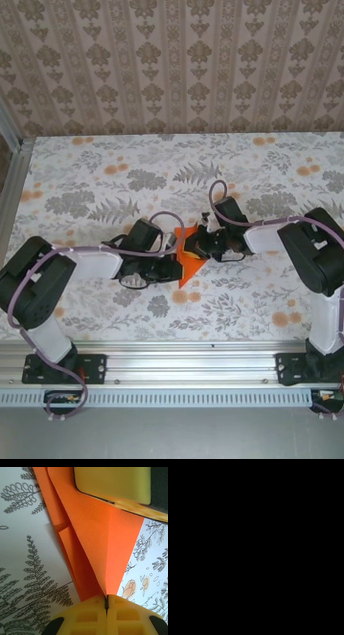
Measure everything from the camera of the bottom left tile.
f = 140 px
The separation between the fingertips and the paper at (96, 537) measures 4 centimetres.
